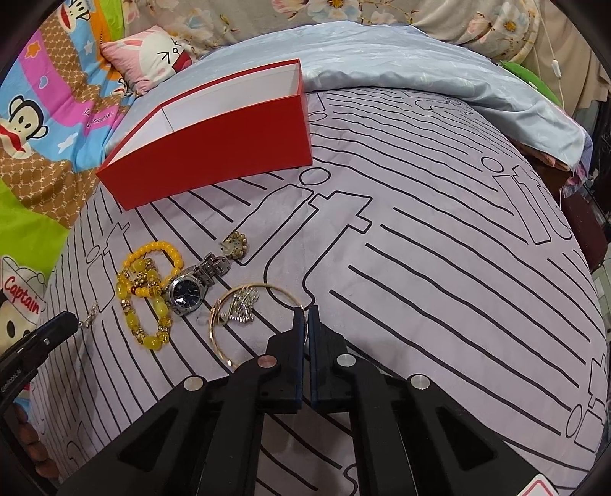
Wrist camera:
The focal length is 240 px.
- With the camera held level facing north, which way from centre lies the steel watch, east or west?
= west
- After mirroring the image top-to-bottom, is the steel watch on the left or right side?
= left
